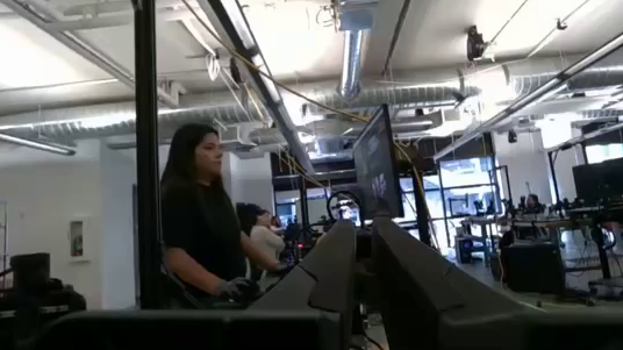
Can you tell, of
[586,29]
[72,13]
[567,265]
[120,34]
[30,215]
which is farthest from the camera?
[30,215]

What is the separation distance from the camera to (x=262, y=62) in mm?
2637

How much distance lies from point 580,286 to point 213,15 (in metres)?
4.346

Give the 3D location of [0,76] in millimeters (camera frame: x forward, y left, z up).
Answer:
(3604, 2882, 920)

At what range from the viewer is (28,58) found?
3.341 metres

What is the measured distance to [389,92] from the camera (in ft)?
13.932

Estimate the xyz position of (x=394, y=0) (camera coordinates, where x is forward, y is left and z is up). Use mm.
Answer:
(3026, -685, 1430)

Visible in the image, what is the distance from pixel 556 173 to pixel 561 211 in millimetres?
861

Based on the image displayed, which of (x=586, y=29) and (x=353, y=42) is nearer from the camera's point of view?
(x=353, y=42)

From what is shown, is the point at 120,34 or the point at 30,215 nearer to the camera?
the point at 120,34

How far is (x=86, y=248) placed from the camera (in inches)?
180.38

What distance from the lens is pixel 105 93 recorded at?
4.016 meters

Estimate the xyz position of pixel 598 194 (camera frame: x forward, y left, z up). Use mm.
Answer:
(3706, -2941, -204)

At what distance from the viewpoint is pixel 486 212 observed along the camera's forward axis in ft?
16.076

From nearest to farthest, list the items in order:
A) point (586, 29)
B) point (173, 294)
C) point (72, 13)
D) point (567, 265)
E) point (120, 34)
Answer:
point (173, 294) → point (72, 13) → point (120, 34) → point (586, 29) → point (567, 265)

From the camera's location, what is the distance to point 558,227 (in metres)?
4.084

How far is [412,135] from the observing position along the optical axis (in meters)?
5.112

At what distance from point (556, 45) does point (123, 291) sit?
224.03 inches

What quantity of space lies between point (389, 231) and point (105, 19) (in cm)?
321.1

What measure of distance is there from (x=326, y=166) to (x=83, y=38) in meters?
3.082

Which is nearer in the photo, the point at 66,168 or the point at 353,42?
the point at 353,42

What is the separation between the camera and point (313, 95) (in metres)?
4.268

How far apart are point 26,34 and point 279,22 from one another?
197.4 centimetres
